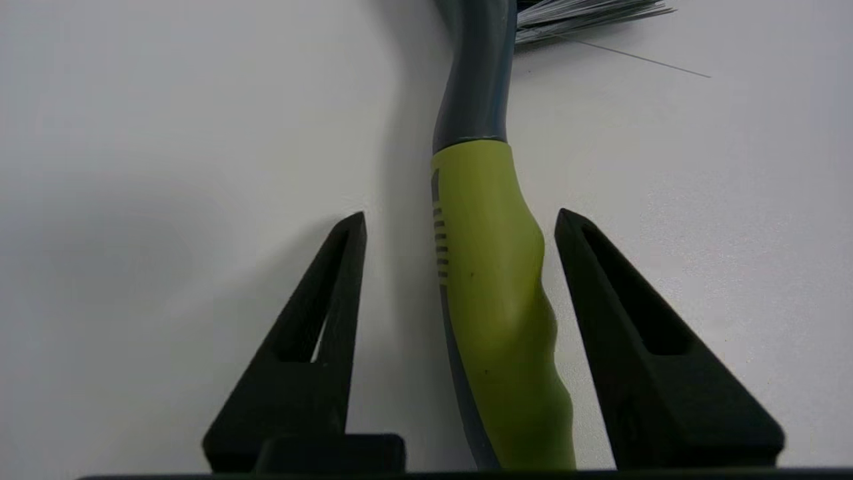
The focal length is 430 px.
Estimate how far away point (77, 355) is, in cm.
13.0
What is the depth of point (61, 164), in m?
0.14
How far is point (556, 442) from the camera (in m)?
0.11
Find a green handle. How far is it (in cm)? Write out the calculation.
Position in the image: (490, 244)
Edges: (449, 316), (547, 300)
Apparent size = √((547 − 449)² + (316 − 300)²) = 99 px
Actual size ≈ 2.6 cm
Distance = focal length × actual size / apparent size = 430 × 2.6 / 99 = 11.3 cm
